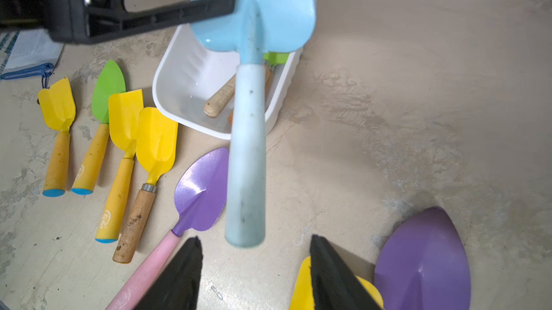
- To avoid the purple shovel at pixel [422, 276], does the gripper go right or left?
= left
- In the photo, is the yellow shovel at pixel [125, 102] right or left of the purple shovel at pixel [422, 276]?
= left
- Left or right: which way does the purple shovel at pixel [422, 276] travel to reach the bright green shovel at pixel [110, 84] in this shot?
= left
